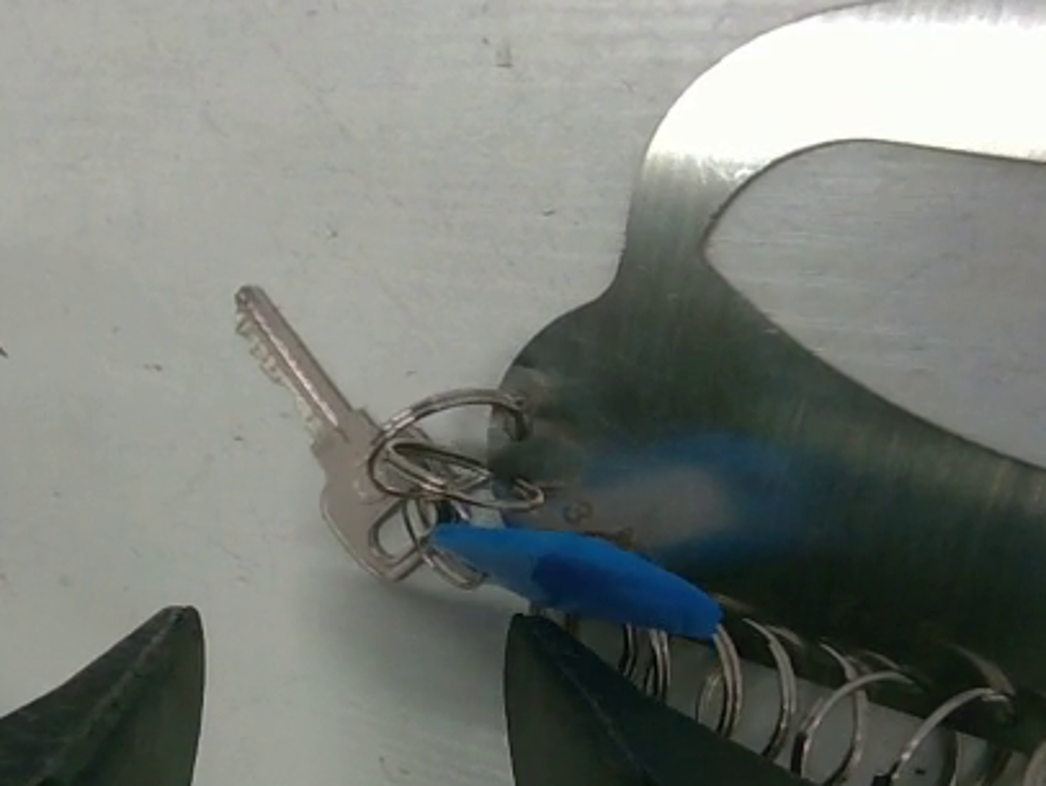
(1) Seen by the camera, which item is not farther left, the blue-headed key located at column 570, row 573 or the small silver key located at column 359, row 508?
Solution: the blue-headed key
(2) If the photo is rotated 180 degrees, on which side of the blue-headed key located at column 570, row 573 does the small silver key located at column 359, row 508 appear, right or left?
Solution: right
